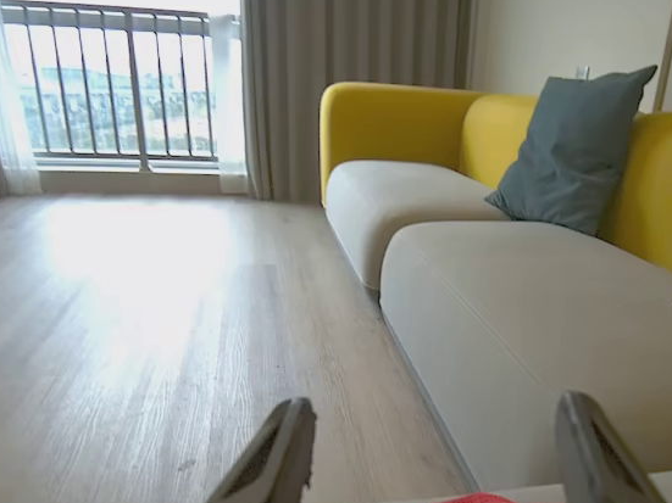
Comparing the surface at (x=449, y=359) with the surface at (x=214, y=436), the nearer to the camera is the surface at (x=449, y=359).
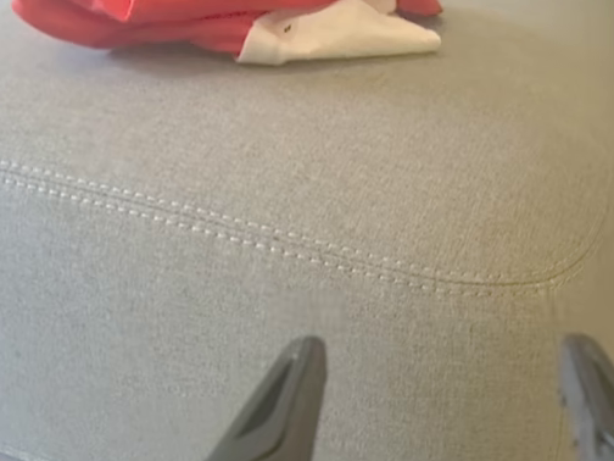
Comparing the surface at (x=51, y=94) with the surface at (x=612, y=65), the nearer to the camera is the surface at (x=51, y=94).
